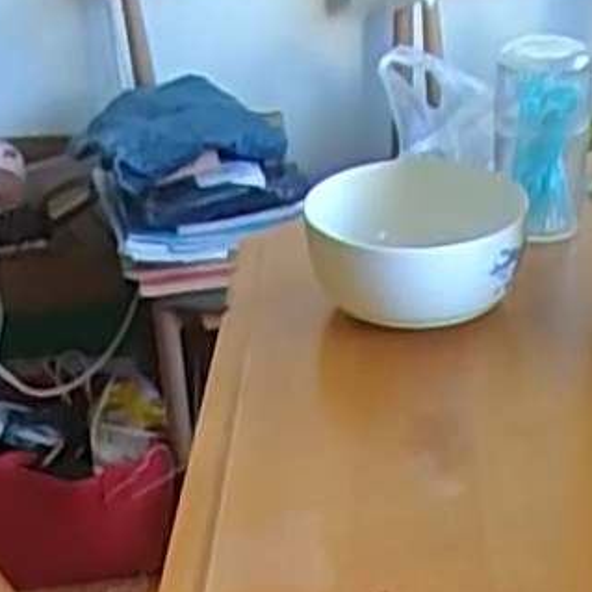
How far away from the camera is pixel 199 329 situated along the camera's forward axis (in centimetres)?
147.6

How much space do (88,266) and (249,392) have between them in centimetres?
125.3

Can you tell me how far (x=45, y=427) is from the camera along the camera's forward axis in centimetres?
160.1

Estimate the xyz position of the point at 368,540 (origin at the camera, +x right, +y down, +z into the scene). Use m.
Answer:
(0.027, 0.092, 0.447)

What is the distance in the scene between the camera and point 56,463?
1588 millimetres

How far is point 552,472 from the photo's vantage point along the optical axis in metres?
0.48

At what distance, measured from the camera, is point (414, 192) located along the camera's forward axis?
24.38 inches

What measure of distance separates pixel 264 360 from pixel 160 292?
2.811 ft

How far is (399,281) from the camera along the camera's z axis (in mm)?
558

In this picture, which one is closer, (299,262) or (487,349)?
(487,349)

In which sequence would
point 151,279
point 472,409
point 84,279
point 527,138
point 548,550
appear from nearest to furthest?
point 548,550 < point 472,409 < point 527,138 < point 151,279 < point 84,279

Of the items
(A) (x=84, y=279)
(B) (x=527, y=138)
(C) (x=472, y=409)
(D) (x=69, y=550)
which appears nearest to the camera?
(C) (x=472, y=409)

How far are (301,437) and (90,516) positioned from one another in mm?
1083

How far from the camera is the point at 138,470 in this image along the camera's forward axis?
4.956 feet

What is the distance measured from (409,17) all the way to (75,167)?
0.52 m

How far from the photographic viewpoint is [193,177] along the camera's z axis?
4.621ft

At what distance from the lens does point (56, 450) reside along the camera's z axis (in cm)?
159.9

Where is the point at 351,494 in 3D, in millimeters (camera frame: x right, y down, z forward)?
(22, 78, 471)

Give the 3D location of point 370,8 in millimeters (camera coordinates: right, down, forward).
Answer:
(101, -384, 1651)

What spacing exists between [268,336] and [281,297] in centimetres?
4.3

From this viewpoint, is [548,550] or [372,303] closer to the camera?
[548,550]

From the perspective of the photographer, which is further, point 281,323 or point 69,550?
point 69,550

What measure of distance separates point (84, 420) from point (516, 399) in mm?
1170
